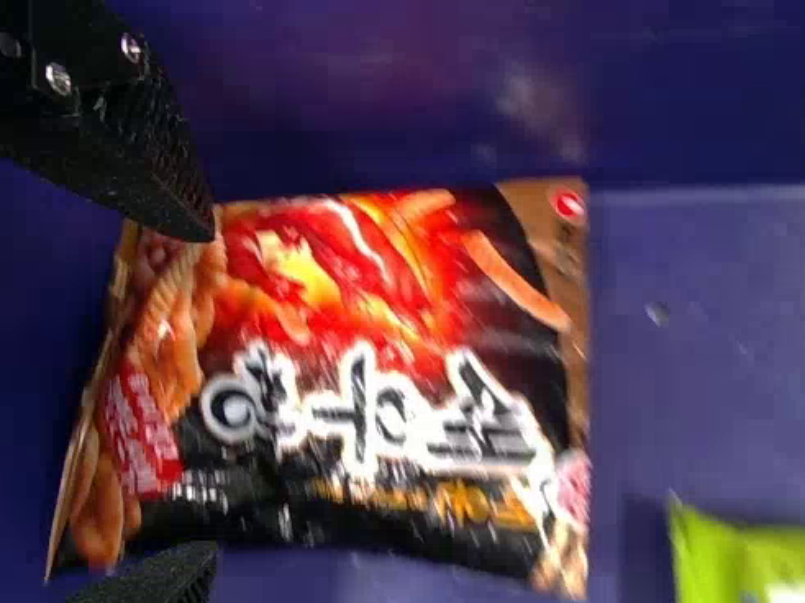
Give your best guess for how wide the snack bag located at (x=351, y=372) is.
188 mm.

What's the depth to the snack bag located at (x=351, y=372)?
242 mm.

